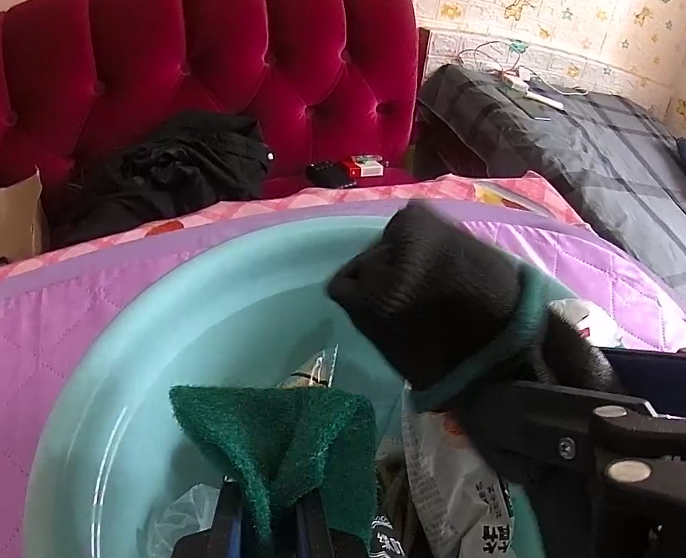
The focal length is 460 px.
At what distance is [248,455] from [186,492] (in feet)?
0.31

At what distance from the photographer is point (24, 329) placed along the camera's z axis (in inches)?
9.90

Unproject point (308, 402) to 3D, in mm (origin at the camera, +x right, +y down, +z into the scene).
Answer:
(-10, 35, 126)

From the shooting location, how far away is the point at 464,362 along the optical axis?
12.0 centimetres

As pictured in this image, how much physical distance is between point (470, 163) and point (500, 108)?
0.596 ft

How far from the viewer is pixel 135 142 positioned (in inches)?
31.09

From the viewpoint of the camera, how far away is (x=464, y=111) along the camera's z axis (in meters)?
1.17

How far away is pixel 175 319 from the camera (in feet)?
0.59

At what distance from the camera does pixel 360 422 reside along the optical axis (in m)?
0.13

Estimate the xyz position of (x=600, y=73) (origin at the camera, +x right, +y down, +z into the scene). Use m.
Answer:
(1.022, -0.853, 1.463)

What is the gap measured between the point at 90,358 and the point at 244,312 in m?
0.08

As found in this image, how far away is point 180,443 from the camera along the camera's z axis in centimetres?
18.6

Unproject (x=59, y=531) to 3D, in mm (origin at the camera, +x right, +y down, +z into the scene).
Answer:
(-89, 77, 107)

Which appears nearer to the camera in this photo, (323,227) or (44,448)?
(44,448)

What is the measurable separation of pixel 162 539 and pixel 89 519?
43 mm

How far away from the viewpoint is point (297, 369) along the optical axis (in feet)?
0.74

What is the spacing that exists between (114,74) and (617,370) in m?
0.95

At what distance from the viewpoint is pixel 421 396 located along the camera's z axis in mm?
127

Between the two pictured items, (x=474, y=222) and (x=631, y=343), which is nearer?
(x=631, y=343)

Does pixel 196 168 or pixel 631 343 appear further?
pixel 196 168

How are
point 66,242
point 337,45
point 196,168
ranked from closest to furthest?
1. point 66,242
2. point 196,168
3. point 337,45

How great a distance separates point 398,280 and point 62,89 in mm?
924

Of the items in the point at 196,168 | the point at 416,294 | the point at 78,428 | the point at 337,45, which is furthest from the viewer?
the point at 337,45
